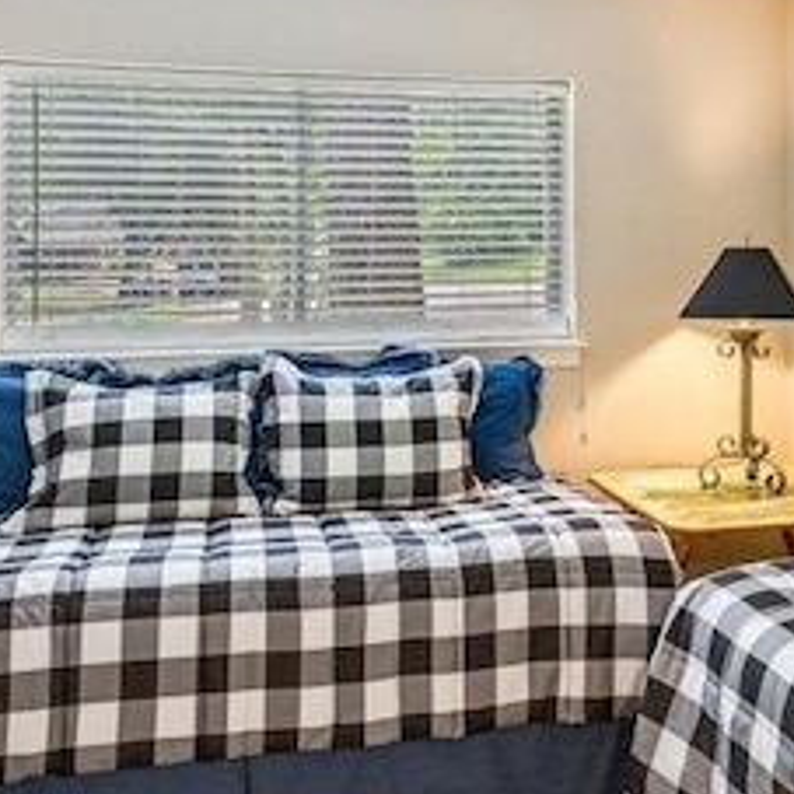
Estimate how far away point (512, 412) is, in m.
3.39
